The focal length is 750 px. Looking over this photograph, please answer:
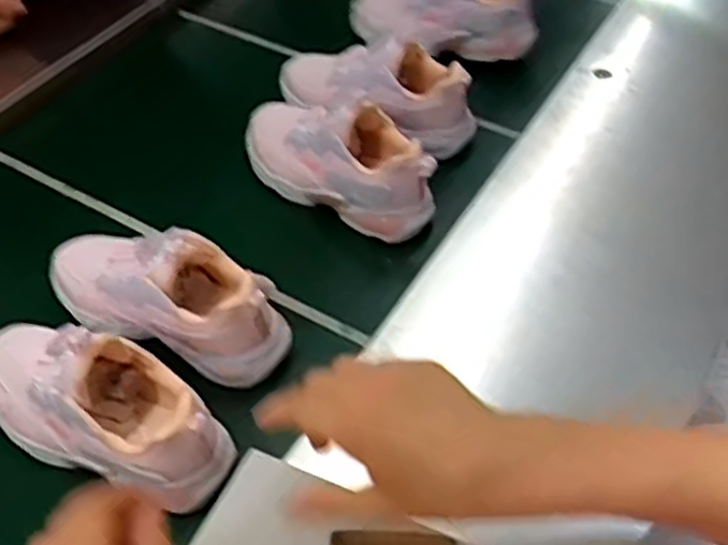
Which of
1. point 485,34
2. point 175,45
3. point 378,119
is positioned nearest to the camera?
point 378,119

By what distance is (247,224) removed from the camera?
4.291 feet

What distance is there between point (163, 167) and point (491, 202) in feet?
2.358

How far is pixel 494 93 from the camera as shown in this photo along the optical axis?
93.2 centimetres

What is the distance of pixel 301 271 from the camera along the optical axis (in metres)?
1.339

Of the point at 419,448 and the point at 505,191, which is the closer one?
the point at 419,448

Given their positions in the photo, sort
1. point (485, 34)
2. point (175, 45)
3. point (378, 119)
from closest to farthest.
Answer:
1. point (378, 119)
2. point (485, 34)
3. point (175, 45)

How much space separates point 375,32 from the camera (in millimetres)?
892

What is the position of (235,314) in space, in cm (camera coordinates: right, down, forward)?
(-9.5, 3.1, 55.1)

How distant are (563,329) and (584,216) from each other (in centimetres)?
12.0

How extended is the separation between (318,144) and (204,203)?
645 millimetres

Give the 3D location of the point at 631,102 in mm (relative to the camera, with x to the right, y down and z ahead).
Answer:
(281, -179, 784)

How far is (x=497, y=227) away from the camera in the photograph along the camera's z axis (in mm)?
654

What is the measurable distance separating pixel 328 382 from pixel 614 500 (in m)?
0.155

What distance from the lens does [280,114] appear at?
745 millimetres

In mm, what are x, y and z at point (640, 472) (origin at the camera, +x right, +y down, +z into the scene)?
(134, 97, 361)

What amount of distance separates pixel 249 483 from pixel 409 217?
0.313 metres

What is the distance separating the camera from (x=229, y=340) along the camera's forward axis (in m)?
0.565

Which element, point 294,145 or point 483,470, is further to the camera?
point 294,145

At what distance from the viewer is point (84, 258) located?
2.028ft

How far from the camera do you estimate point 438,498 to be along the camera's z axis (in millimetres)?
355

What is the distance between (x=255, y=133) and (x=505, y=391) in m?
0.357

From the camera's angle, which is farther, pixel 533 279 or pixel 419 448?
pixel 533 279
